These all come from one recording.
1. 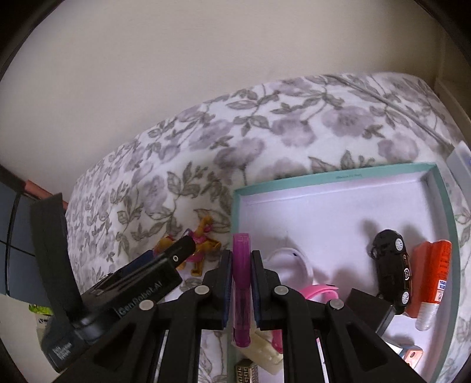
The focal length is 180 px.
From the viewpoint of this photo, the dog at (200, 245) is 20.0 cm away.
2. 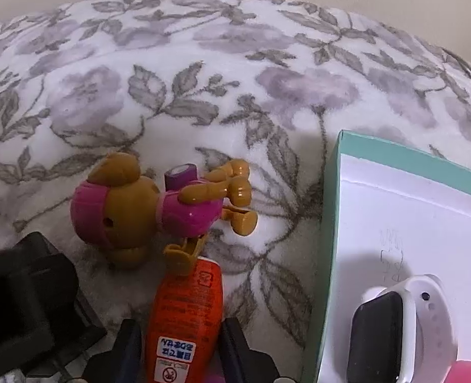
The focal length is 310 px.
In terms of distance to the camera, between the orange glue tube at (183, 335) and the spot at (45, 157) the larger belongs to the spot at (45, 157).
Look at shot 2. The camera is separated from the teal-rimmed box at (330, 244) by 11.4 cm.
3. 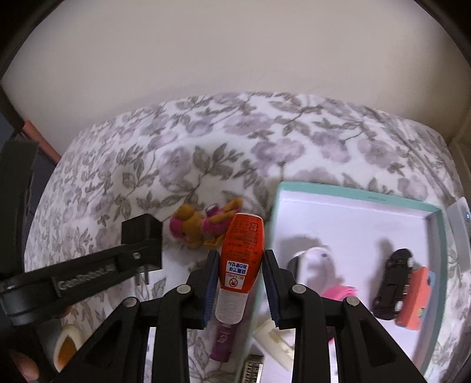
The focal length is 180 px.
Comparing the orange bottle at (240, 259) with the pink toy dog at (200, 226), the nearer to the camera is the orange bottle.
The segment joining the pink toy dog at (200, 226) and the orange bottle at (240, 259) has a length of 8.0 cm.
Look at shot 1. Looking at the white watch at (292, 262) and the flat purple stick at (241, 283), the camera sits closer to the flat purple stick.
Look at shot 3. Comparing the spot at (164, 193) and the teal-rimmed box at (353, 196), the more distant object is the spot at (164, 193).
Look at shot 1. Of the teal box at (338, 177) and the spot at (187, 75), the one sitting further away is the spot at (187, 75).
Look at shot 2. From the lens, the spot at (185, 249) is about 11.6 cm away.
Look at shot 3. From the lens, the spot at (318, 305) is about 6.6 cm away.
